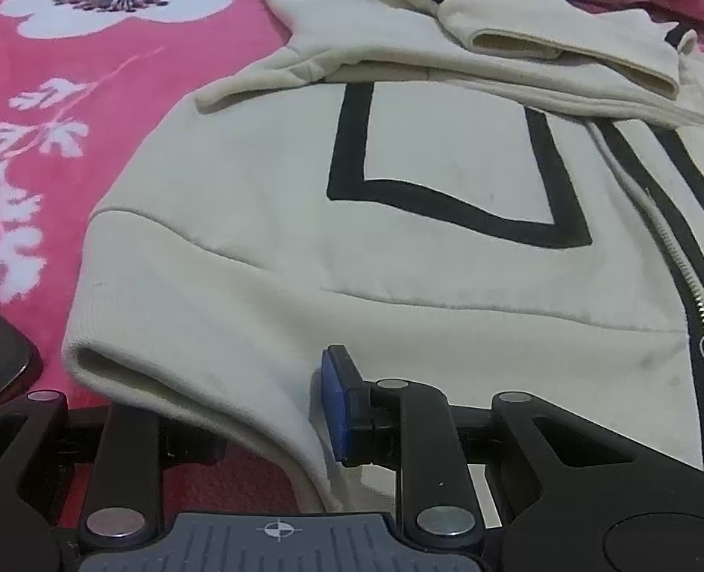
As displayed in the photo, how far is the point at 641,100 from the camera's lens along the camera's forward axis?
0.343m

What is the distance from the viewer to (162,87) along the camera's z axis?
297mm

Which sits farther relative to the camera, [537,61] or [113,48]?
[537,61]

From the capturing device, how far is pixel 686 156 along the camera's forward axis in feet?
1.018

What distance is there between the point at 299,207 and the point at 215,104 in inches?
4.01

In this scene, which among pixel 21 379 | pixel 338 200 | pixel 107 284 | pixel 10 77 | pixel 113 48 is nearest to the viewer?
pixel 107 284

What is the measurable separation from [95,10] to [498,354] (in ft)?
1.445

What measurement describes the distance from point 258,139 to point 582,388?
0.179m

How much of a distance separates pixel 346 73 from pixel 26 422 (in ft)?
0.949

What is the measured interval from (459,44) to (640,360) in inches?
11.73

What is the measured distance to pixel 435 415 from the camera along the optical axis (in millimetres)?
94

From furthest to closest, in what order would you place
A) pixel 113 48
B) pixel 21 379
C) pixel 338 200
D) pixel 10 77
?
1. pixel 113 48
2. pixel 10 77
3. pixel 338 200
4. pixel 21 379

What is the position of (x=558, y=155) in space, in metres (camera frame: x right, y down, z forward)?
(0.115, -0.068, 0.287)

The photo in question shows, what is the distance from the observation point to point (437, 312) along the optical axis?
18.2cm

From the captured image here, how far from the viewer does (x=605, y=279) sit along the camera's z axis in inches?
8.44

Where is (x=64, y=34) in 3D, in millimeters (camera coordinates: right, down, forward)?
(-221, -194, 363)

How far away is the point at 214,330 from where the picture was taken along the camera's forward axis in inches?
5.01

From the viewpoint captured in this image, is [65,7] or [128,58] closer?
[128,58]

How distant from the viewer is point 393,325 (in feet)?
0.550

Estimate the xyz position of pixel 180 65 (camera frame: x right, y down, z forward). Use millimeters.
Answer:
(-109, -142, 329)

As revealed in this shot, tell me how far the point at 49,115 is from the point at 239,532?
27.5 cm

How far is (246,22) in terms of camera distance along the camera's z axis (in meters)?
0.407

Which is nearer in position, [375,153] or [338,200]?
[338,200]
